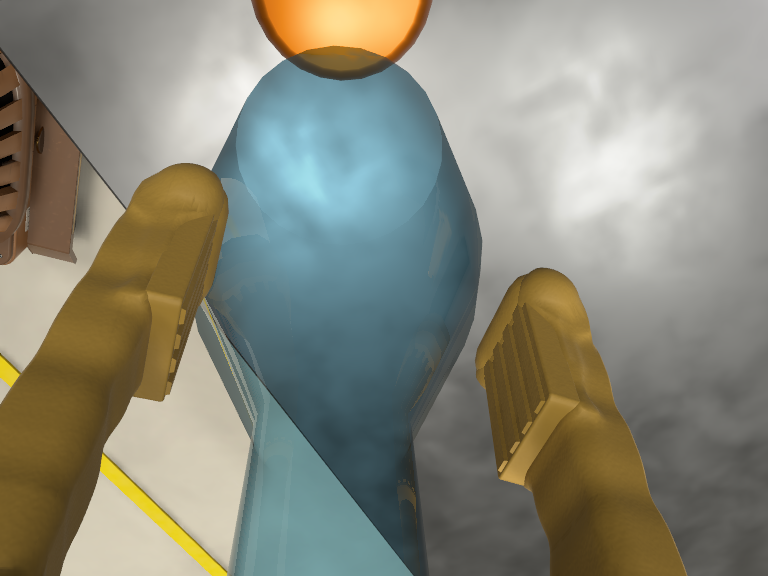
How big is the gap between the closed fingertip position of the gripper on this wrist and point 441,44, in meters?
0.323

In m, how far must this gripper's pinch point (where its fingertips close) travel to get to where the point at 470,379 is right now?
0.440

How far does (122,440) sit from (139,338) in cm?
186.6

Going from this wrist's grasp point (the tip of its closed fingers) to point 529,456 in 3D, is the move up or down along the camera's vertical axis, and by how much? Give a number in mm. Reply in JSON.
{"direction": "down", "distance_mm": 31}

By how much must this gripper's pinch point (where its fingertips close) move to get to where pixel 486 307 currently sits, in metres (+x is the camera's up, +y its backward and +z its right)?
(-0.017, -0.386, 0.089)

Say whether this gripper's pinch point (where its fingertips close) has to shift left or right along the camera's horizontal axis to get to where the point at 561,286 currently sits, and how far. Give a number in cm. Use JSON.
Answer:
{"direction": "right", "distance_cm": 4.0}

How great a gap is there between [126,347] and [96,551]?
7.420 feet

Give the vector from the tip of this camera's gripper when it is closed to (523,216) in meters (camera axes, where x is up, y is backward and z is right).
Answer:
(0.052, -0.345, 0.110)

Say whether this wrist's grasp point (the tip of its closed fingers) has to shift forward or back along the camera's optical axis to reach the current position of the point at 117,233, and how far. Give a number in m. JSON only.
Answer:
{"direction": "back", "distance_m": 0.031}

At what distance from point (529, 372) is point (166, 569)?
2.272m

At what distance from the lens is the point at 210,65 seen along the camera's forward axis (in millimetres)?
414

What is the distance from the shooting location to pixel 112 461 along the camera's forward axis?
180.8 centimetres

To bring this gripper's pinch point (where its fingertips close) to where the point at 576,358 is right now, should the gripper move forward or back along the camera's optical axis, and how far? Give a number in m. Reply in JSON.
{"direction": "back", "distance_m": 0.019}

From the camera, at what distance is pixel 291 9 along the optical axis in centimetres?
37.2

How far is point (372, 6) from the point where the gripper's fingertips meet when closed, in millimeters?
288

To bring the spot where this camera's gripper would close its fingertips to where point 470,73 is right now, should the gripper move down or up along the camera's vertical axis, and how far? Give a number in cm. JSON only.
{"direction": "up", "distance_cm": 14.1}

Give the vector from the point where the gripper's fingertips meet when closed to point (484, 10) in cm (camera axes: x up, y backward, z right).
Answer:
(17.5, -27.0, 6.9)

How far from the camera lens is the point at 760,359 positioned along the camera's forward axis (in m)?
0.565

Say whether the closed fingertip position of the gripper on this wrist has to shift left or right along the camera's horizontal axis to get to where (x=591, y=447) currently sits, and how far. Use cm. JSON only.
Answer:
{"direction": "right", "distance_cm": 3.7}

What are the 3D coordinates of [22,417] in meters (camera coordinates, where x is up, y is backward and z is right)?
(-0.014, -0.071, -0.040)
